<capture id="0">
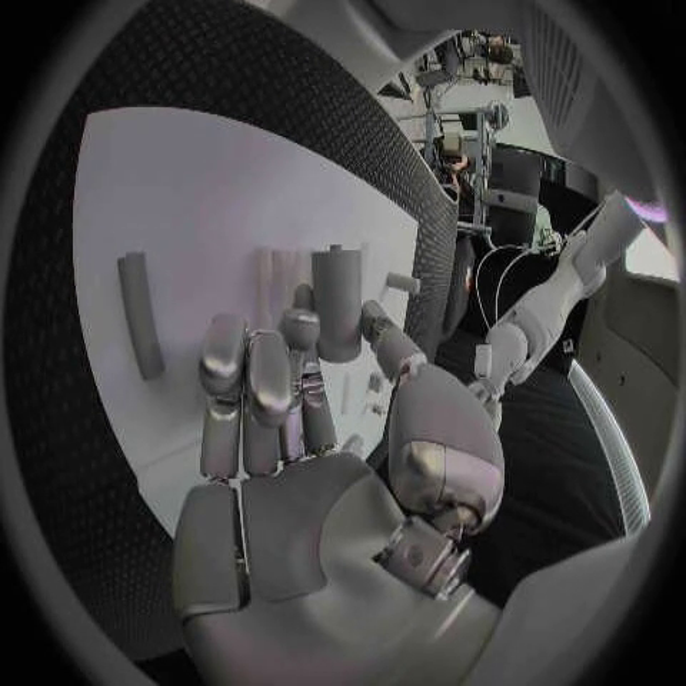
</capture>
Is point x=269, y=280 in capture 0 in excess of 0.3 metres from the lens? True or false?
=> false
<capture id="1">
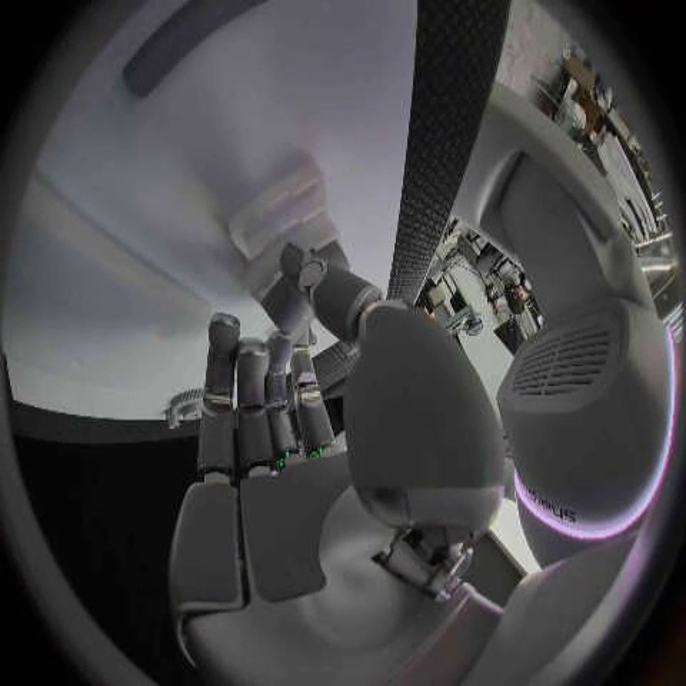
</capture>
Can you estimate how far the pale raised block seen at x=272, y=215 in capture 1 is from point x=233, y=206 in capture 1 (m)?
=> 0.022
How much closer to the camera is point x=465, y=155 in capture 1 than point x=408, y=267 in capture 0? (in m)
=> 0.165
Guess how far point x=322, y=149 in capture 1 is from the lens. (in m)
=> 0.083
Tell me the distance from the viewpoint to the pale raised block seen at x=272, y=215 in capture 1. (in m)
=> 0.093
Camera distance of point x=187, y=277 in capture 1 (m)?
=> 0.097
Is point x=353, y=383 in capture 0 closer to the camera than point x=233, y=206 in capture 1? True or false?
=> false
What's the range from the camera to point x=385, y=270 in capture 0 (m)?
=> 0.233
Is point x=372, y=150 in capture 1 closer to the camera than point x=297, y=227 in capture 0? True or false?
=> true
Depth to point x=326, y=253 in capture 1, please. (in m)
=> 0.115
